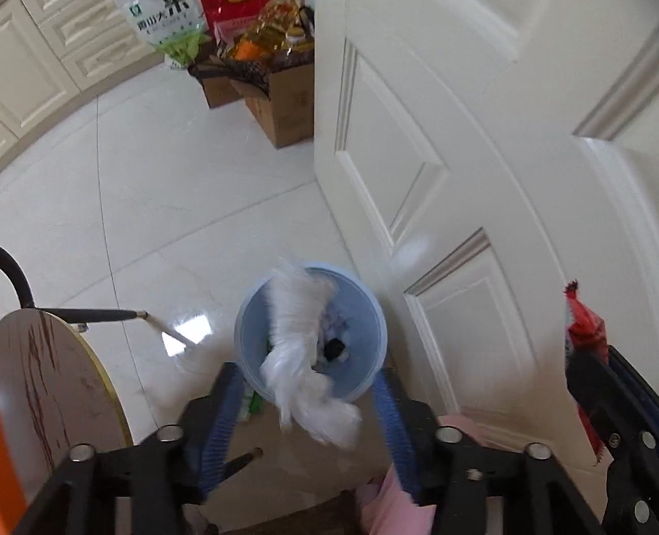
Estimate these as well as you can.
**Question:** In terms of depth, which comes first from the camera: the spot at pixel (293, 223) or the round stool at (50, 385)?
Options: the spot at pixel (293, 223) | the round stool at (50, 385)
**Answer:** the round stool at (50, 385)

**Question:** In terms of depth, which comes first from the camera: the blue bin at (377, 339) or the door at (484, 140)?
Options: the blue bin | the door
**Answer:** the door

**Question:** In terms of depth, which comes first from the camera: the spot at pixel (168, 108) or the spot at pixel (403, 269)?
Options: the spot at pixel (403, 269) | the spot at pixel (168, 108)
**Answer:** the spot at pixel (403, 269)

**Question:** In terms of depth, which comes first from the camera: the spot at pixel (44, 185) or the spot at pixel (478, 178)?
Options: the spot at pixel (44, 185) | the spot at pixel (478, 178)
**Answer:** the spot at pixel (478, 178)

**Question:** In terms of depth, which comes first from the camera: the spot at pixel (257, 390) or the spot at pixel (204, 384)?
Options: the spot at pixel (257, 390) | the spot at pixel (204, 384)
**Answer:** the spot at pixel (257, 390)

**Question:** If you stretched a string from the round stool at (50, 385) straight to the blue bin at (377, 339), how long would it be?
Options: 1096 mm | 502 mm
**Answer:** 502 mm

